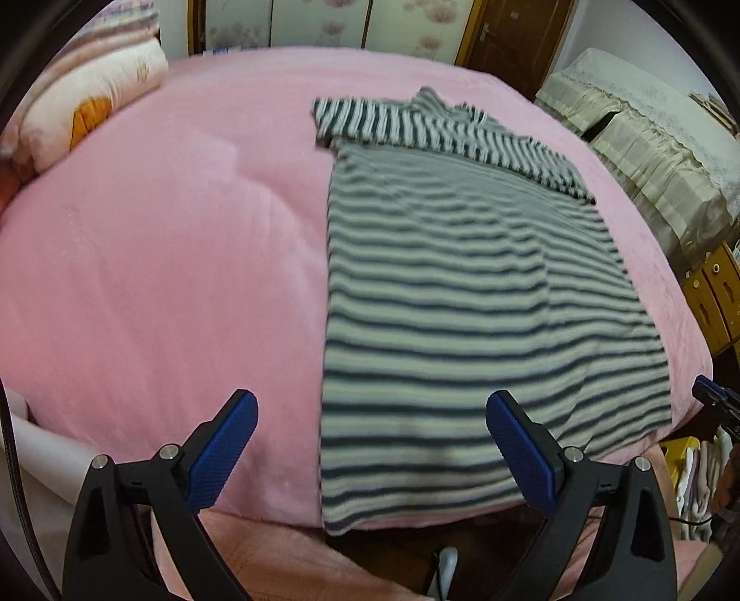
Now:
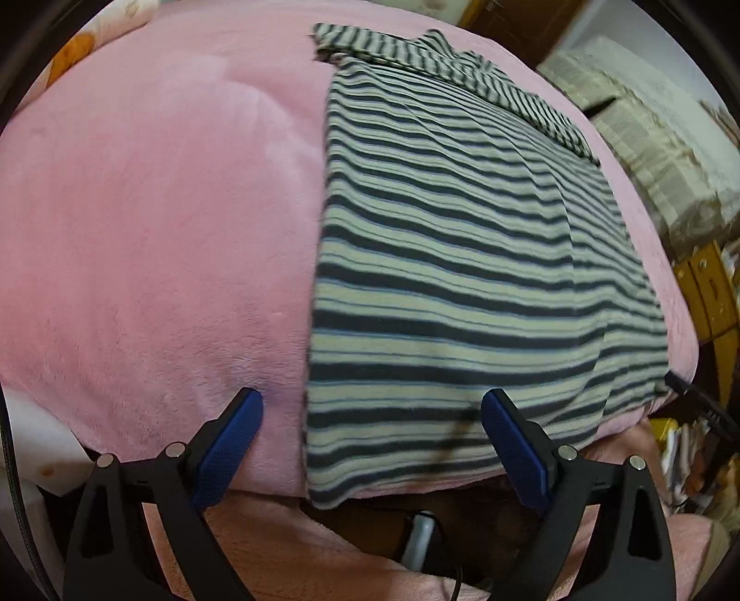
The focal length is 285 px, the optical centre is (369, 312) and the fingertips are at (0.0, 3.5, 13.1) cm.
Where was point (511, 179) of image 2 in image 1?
[492, 256]
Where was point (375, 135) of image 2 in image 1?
[368, 237]
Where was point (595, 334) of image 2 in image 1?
[570, 390]
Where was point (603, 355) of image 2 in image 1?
[579, 407]
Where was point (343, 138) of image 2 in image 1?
[341, 245]
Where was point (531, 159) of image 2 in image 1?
[515, 225]
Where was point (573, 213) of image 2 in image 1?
[556, 272]
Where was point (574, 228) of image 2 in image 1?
[555, 289]
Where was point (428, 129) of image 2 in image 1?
[416, 218]
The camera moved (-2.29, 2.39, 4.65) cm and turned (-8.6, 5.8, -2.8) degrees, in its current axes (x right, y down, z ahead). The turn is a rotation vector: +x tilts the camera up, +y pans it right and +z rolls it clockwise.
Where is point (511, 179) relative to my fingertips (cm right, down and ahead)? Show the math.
In image 1: (492, 256)
Lens distortion: too large to triangulate
Estimated depth ≈ 18.8 cm
Right of the camera ≈ 11.3 cm
Down from the camera ≈ -10.6 cm
Offset = (right, down, depth) - fingertips = (11.3, -10.6, 18.8) - (0.0, 3.5, 13.1) = (11.3, -14.1, 5.7) cm
Between the fingers? no
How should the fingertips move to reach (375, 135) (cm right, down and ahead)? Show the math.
In image 1: (368, 237)
Lens distortion: too large to triangulate
Estimated depth ≈ 16.3 cm
Right of the camera ≈ 0.4 cm
Down from the camera ≈ -11.8 cm
Offset = (right, down, depth) - fingertips = (0.4, -11.8, 16.3) - (0.0, 3.5, 13.1) = (0.4, -15.3, 3.2) cm
Between the fingers? no
